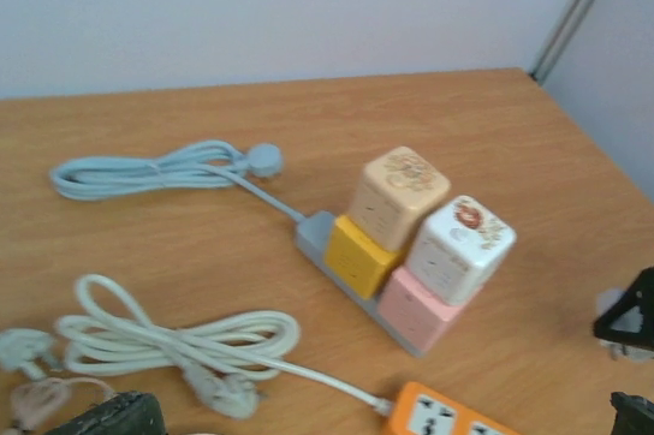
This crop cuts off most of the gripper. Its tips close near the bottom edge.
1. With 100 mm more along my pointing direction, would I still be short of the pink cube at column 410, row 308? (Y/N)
Y
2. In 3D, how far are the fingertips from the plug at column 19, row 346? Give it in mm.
I estimate 340 mm.
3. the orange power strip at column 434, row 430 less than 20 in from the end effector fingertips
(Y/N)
Y
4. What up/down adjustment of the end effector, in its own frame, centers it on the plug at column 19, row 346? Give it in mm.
The gripper's vertical error to the plug at column 19, row 346, expressed in its own frame, is 128 mm down.
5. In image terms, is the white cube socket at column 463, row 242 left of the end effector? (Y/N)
N
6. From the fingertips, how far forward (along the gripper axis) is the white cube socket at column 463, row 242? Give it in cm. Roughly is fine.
Estimated 24 cm.
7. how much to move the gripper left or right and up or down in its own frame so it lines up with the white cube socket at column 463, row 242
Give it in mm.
Move 57 mm to the right and 69 mm down.
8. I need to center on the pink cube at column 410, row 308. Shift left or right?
The pink cube at column 410, row 308? right.
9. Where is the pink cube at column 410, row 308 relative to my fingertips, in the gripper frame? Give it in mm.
Using the gripper's own axes, the move from the fingertips to the pink cube at column 410, row 308 is 22 mm to the right, 139 mm down and 260 mm forward.
